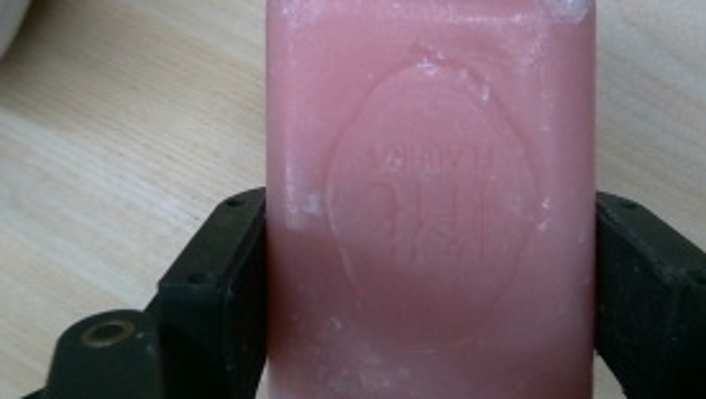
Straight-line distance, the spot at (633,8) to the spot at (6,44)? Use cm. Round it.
My estimate is 17 centimetres.

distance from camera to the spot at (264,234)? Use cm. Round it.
It's 9 centimetres away.

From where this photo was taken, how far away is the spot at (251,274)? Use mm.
The camera is 81 millimetres from the spot at (251,274).

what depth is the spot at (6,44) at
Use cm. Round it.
It's roughly 15 centimetres from the lens.

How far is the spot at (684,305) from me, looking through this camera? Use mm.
Its depth is about 66 millimetres.

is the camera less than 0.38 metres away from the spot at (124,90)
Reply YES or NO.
YES

